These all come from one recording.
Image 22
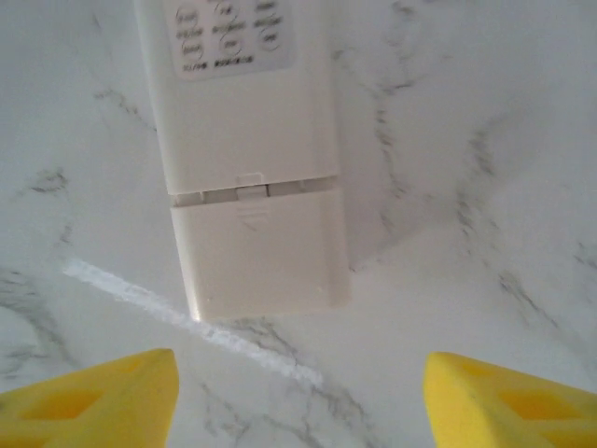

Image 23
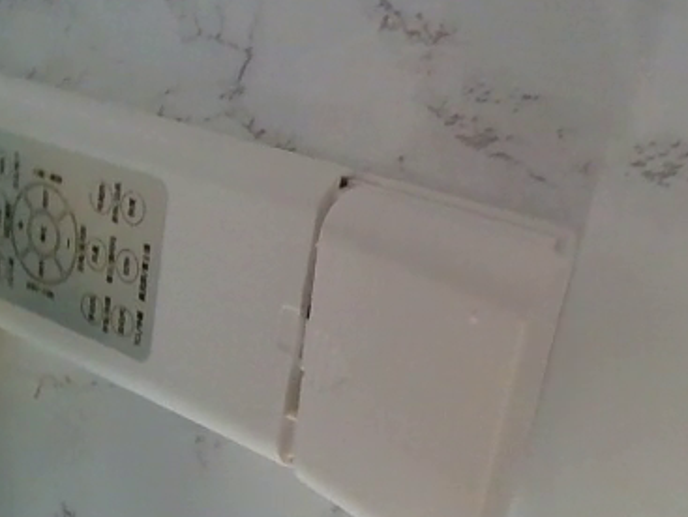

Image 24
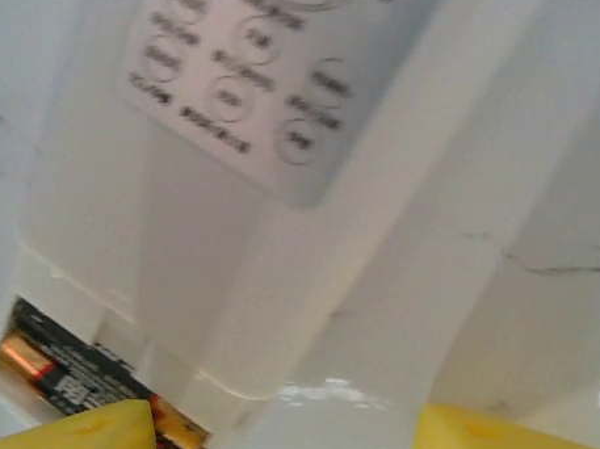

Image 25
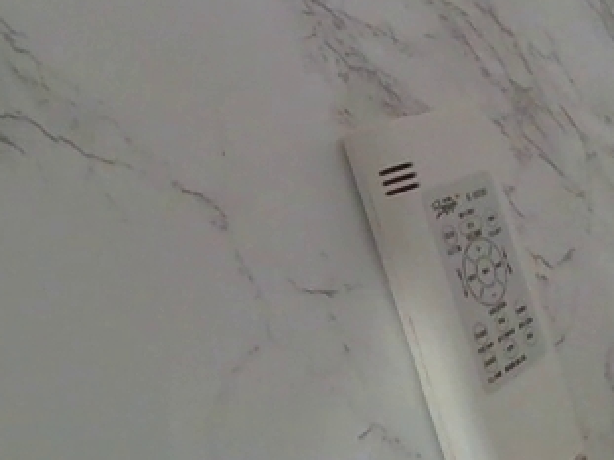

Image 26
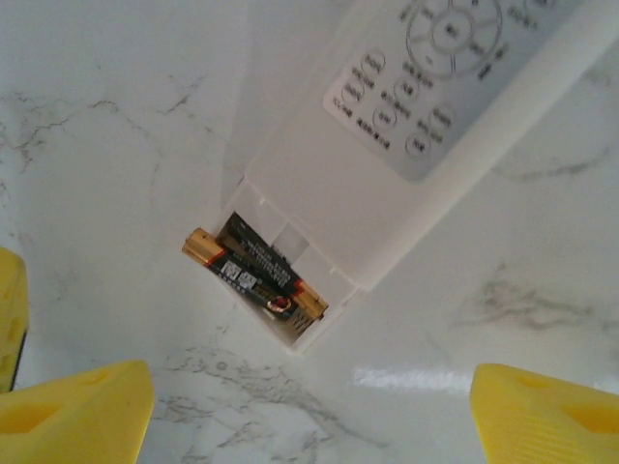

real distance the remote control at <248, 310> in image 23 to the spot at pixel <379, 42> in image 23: 52 mm
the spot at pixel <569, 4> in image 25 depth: 337 mm
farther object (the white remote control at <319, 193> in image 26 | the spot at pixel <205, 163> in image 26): the spot at pixel <205, 163> in image 26
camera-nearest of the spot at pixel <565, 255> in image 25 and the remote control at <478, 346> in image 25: the remote control at <478, 346> in image 25
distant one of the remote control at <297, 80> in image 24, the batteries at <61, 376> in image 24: the batteries
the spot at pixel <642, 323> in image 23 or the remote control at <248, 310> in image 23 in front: the spot at pixel <642, 323> in image 23
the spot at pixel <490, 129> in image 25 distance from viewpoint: 278 mm
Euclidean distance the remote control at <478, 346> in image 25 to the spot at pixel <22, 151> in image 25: 133 mm
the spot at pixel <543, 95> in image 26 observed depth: 88 mm
